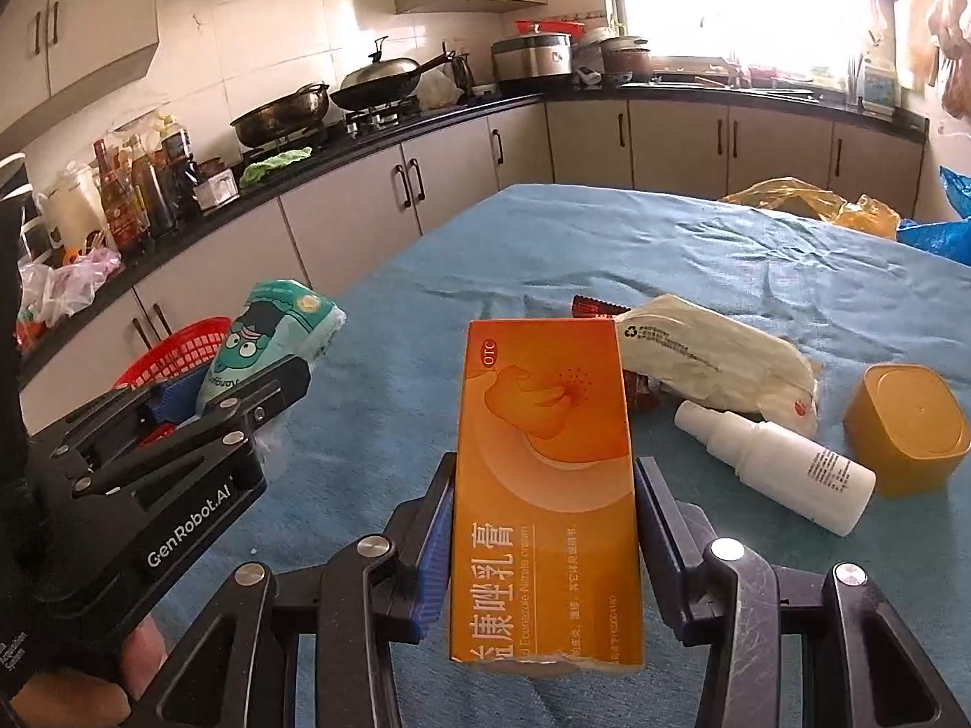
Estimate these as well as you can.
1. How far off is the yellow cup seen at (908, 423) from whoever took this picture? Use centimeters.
14.7
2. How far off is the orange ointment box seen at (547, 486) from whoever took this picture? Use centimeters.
10.5
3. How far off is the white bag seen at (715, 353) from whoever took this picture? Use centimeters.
20.1
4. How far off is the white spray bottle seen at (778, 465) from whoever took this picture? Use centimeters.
15.4
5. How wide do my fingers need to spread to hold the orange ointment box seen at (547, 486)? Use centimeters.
4.5
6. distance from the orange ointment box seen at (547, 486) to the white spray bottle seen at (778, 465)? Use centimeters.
10.8
